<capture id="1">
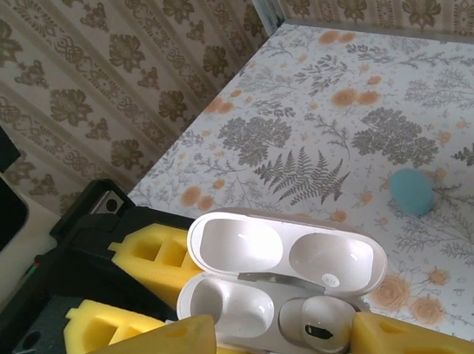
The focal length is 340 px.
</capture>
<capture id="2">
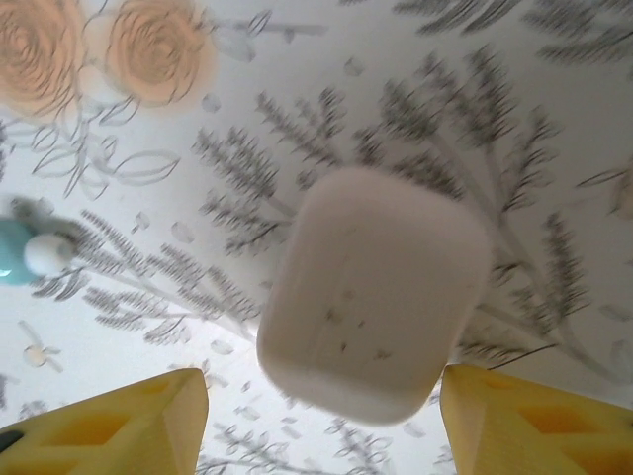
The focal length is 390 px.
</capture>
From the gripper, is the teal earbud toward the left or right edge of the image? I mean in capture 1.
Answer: right
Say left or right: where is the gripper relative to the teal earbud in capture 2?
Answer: right
